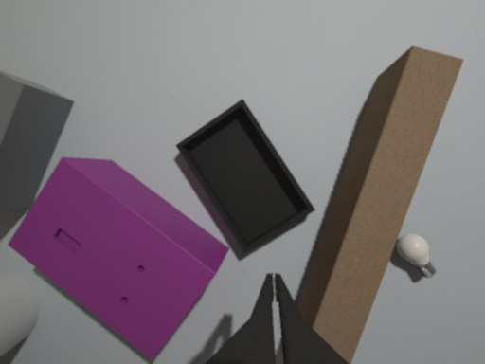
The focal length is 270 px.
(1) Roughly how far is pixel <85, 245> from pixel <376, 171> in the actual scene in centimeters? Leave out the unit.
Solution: 21.8
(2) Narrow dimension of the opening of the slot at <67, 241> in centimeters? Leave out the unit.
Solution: 1.0
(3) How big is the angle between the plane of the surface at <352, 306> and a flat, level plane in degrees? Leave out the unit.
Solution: 0
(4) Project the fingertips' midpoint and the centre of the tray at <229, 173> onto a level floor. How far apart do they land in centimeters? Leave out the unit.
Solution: 5.8
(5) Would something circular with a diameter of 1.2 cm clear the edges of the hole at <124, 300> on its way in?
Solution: no
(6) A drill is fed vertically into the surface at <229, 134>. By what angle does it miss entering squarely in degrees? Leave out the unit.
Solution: 0
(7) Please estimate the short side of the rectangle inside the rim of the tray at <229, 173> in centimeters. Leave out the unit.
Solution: 6.3
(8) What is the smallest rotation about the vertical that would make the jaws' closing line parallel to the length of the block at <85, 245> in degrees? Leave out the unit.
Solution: 34
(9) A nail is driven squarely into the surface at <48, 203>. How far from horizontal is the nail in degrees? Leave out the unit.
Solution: 90
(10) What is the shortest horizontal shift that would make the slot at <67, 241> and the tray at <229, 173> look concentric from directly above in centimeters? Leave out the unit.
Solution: 14.0
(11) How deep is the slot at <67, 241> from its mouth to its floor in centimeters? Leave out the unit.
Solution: 0.5
